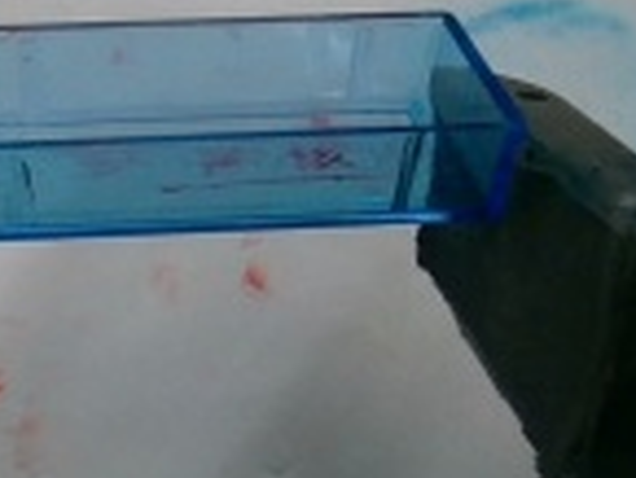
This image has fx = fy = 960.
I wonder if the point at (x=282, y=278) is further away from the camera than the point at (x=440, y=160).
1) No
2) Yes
2
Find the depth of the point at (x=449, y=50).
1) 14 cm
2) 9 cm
2
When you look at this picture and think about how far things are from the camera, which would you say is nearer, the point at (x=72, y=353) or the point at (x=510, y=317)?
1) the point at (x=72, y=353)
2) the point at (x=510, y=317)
2
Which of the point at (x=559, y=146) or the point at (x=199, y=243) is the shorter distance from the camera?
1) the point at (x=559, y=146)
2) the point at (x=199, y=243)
1
